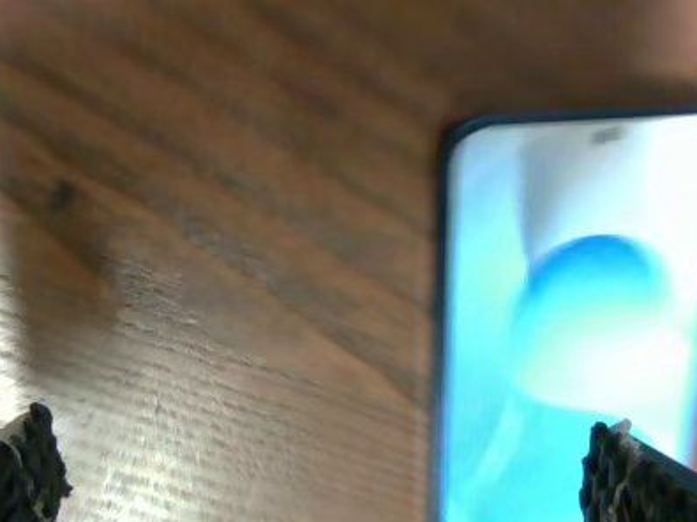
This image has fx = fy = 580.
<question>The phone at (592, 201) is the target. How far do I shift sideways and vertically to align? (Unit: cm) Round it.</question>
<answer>Right 6 centimeters, up 3 centimeters</answer>
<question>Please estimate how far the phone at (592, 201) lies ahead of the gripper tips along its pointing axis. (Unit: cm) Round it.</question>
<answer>5 centimeters</answer>
